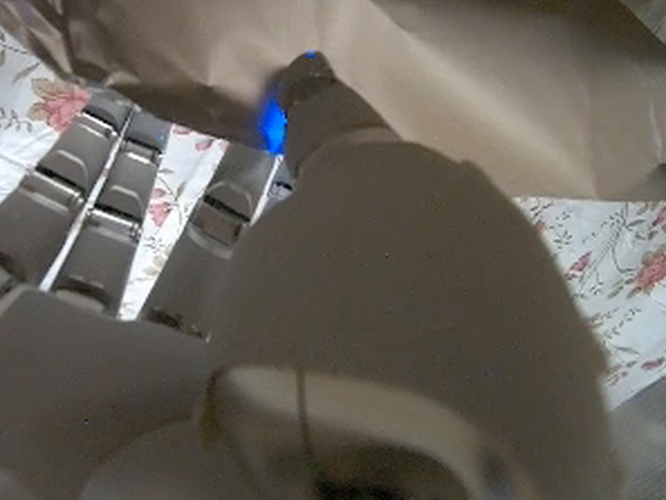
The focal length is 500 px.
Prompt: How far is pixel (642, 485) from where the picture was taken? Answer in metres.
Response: Approx. 1.873 metres

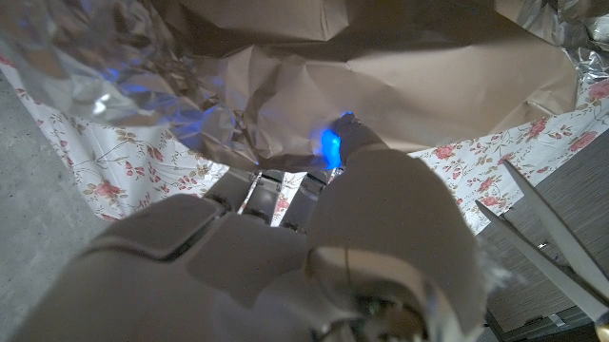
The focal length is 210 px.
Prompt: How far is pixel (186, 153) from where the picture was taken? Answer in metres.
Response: Approx. 0.619 metres

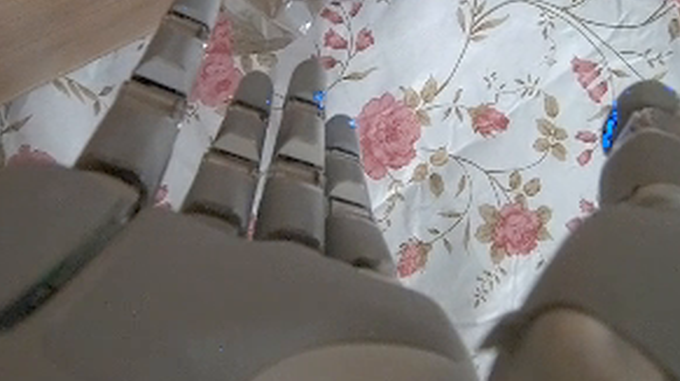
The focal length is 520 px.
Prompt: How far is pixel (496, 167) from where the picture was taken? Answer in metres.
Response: Approx. 0.596 metres

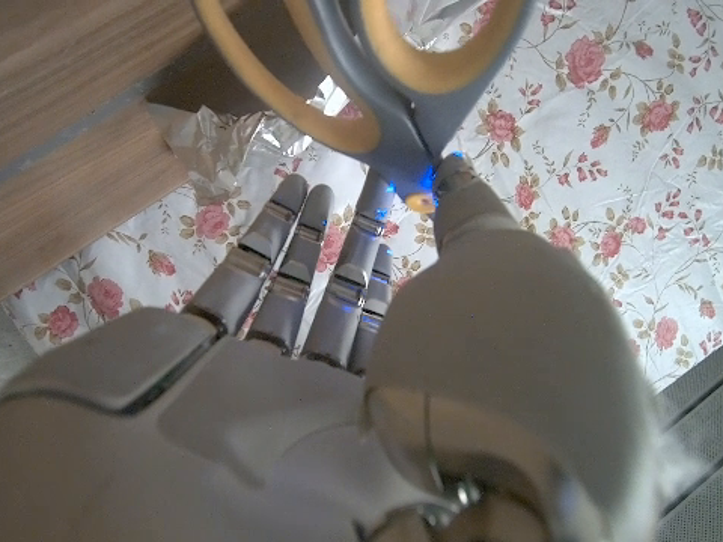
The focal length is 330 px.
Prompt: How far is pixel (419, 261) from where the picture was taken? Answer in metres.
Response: Approx. 0.650 metres

